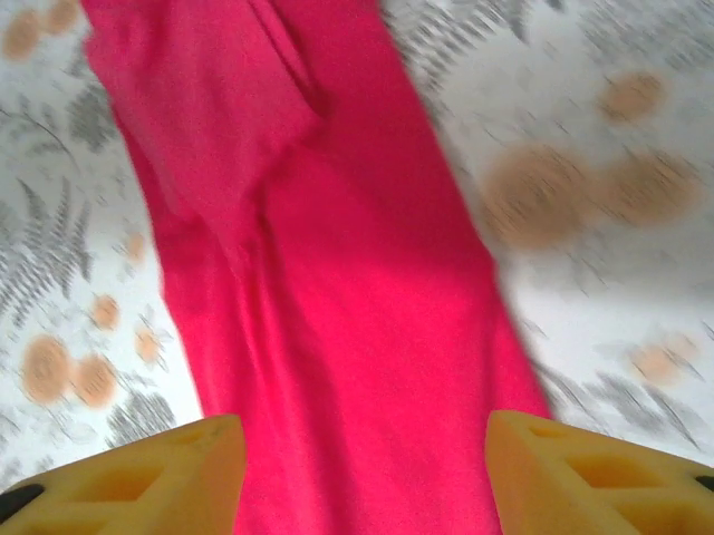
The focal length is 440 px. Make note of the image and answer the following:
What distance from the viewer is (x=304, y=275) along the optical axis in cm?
19.9

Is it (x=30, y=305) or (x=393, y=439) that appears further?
(x=30, y=305)

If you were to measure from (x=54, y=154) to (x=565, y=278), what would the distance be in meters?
0.314

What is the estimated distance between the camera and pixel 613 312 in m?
0.169

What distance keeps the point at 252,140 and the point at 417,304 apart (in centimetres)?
10.8

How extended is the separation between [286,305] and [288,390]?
3.8 centimetres

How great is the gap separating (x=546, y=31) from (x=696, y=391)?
15.8 cm

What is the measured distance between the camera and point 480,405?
17.5cm

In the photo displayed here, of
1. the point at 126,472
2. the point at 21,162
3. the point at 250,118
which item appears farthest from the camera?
the point at 21,162

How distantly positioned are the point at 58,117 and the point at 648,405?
36.5cm

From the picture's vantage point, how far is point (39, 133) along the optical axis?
29.0 centimetres

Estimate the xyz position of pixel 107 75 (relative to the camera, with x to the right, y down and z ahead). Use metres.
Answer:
(-0.148, -0.113, 0.253)

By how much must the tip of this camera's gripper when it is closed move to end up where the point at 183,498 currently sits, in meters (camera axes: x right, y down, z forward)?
(-0.027, -0.001, -0.029)

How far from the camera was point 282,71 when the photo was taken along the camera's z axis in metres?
0.204

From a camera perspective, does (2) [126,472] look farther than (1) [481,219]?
No

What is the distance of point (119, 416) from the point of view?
240mm

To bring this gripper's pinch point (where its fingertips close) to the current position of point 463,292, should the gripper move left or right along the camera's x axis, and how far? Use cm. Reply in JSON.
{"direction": "right", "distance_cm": 4.1}

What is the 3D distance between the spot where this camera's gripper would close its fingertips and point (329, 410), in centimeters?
10.5

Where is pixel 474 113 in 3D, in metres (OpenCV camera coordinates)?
(0.052, -0.069, 0.196)

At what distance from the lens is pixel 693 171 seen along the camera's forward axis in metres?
0.165

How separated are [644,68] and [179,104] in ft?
0.705

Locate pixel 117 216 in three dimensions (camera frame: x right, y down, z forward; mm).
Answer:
(-145, -30, 258)

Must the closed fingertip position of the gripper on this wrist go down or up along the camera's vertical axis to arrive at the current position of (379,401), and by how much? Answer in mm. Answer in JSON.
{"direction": "down", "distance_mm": 22}

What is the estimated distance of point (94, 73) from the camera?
0.855 ft

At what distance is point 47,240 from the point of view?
0.276 meters

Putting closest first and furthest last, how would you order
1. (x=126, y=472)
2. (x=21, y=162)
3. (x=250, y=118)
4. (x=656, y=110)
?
(x=126, y=472) → (x=656, y=110) → (x=250, y=118) → (x=21, y=162)
